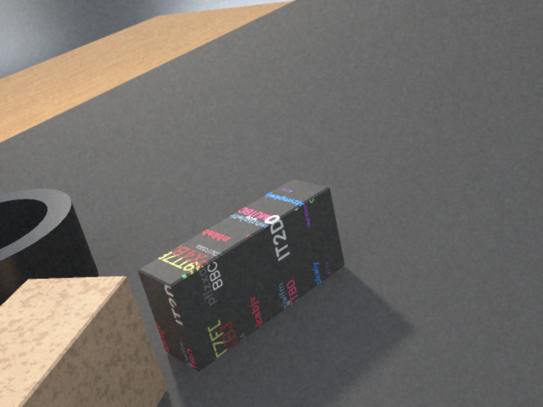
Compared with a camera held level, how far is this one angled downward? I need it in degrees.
25 deg
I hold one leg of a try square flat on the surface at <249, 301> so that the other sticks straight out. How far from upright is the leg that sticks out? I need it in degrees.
90 deg
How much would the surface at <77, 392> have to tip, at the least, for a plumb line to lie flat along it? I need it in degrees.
0 deg
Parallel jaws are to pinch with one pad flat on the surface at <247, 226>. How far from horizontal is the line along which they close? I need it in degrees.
90 deg
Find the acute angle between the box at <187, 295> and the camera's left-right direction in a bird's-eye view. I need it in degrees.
43 deg
